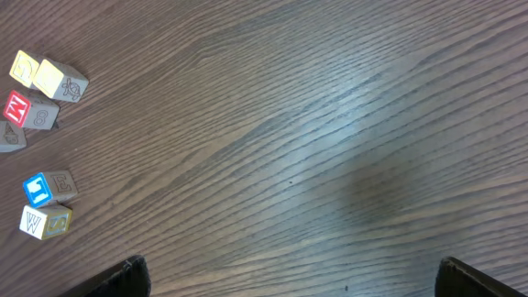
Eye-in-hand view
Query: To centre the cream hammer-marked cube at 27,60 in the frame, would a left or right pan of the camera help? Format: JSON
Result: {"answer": "left"}
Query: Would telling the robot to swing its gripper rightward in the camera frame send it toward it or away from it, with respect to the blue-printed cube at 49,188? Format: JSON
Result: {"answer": "away from it"}
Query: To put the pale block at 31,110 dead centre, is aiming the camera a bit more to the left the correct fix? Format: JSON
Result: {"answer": "yes"}
